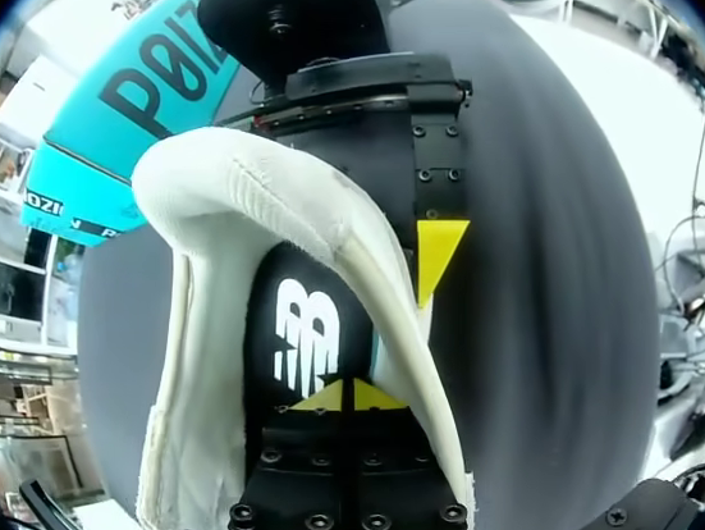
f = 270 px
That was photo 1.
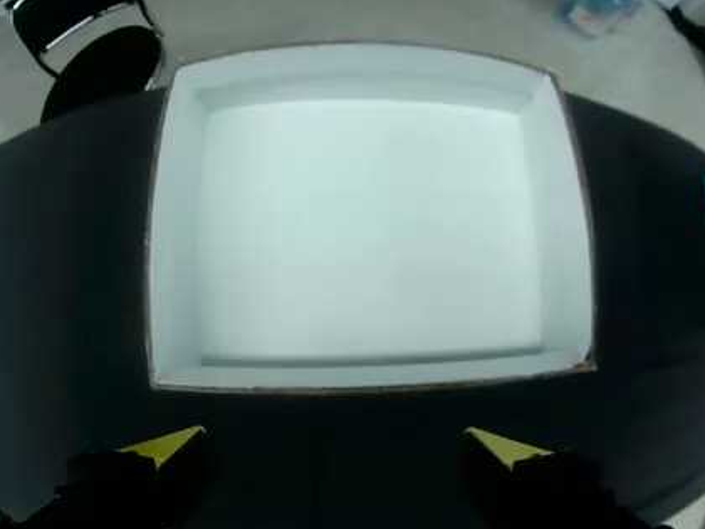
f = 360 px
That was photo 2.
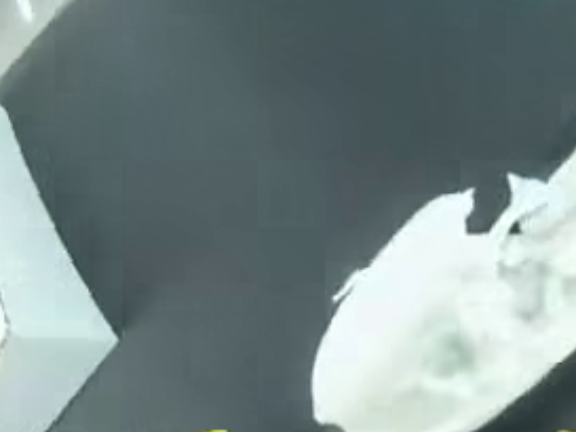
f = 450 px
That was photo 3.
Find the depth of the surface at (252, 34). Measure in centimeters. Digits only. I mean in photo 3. 32.5
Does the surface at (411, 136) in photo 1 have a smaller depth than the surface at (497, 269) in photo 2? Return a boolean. true
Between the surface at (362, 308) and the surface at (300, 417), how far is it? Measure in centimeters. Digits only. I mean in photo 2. 12.9
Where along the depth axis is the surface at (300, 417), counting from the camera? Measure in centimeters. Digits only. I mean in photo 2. 33.4
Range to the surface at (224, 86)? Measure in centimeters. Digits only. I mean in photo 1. 24.1
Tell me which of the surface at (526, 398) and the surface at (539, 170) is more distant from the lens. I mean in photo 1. surface at (539, 170)
